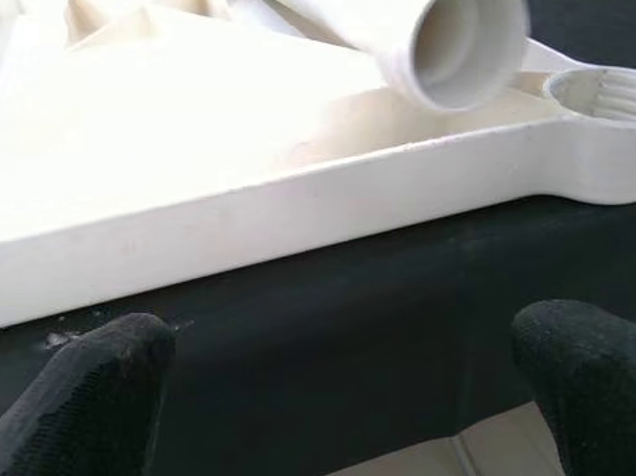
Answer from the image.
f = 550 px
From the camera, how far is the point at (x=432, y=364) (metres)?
around 0.209 meters

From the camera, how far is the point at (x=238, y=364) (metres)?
around 0.181 meters

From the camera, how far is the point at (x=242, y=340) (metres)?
around 0.181 meters

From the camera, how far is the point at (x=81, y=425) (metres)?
around 0.067 meters

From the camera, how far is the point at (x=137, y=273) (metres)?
around 0.173 meters

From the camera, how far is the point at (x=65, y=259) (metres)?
around 0.163 meters

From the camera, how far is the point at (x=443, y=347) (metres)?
around 0.207 meters

